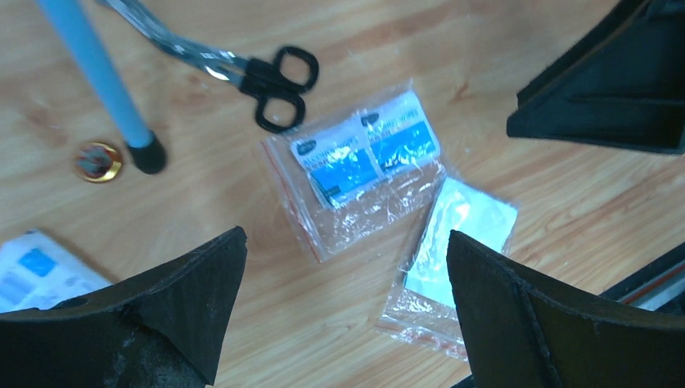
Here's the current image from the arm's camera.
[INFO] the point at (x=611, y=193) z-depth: 30 cm.
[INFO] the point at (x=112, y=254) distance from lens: 22 cm.
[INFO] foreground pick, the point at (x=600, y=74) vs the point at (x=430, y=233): The point at (x=600, y=74).
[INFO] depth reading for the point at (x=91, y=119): 22 cm.
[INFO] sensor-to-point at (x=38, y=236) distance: 21 cm.
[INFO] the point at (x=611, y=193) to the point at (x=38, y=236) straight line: 42 cm.
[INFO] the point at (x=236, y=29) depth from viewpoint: 24 cm.
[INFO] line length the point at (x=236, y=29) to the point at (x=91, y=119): 11 cm.
